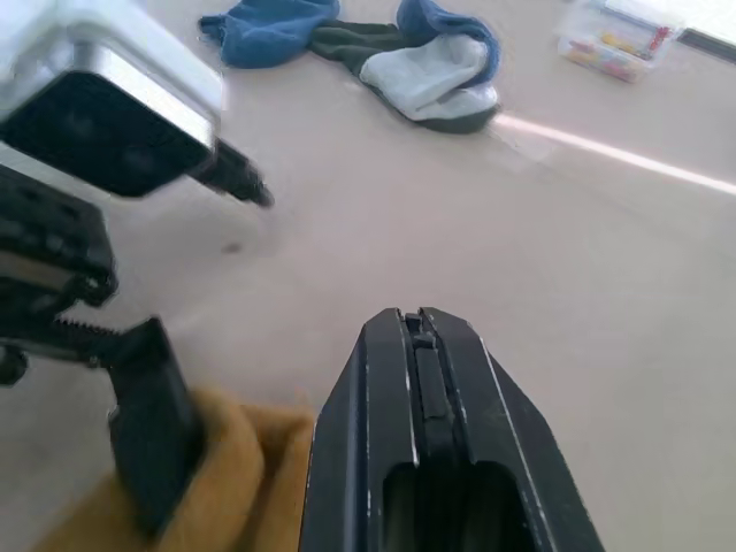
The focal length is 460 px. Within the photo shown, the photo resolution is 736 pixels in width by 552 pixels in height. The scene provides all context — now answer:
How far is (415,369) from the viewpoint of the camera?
72mm

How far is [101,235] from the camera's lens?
0.472 ft

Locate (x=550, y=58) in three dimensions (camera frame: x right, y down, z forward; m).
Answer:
(0.187, -0.216, 0.446)

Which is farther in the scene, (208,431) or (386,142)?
(386,142)

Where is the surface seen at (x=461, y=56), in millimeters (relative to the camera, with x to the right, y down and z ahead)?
(69, -152, 313)

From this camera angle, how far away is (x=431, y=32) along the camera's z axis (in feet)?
1.153

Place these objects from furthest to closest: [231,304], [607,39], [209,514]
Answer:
[607,39], [231,304], [209,514]

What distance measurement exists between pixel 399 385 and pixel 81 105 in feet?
0.365

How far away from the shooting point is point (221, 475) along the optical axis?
0.386ft

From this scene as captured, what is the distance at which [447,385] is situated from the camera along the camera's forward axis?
0.224 feet

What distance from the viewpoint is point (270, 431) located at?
15.1 centimetres

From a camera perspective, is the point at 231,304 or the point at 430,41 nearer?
the point at 231,304

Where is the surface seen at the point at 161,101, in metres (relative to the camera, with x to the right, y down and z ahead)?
(-0.054, -0.047, 0.121)

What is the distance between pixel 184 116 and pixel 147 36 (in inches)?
0.85

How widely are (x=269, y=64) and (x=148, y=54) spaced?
25.4 cm

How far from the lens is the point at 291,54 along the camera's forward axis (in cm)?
35.4

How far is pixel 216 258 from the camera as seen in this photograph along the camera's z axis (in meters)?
0.226

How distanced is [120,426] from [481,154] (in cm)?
27.5

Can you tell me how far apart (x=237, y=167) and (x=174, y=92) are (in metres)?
0.053

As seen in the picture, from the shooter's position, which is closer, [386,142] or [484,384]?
[484,384]

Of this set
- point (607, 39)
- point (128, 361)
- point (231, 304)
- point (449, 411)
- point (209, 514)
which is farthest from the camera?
point (607, 39)

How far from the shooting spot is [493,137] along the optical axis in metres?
0.336

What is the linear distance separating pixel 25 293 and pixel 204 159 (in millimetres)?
66
